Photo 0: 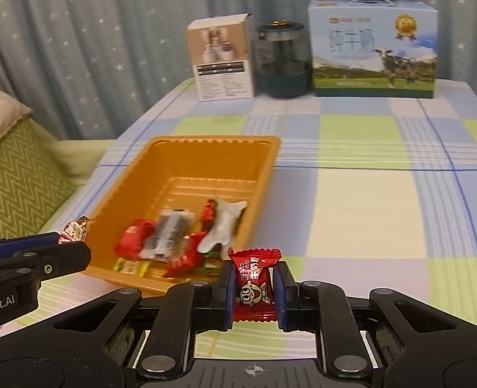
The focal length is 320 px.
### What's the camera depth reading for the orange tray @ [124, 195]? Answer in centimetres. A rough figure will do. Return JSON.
{"value_cm": 44}

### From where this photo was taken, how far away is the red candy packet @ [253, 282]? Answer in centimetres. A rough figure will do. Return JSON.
{"value_cm": 14}

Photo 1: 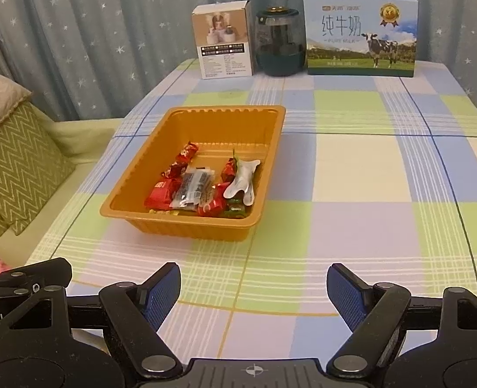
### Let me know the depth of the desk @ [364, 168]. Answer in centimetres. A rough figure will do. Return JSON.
{"value_cm": 49}

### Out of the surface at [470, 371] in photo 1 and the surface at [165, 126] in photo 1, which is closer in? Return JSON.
{"value": "surface at [470, 371] in photo 1"}

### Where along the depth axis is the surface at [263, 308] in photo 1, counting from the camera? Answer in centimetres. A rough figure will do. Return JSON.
{"value_cm": 35}

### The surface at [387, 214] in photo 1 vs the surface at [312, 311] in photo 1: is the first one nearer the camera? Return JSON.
{"value": false}

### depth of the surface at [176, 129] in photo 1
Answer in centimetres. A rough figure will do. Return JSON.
{"value_cm": 59}

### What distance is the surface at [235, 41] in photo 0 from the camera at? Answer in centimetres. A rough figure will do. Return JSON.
{"value_cm": 66}

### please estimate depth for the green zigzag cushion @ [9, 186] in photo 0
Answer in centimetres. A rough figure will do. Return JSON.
{"value_cm": 95}

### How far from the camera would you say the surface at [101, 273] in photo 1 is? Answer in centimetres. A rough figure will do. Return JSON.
{"value_cm": 41}

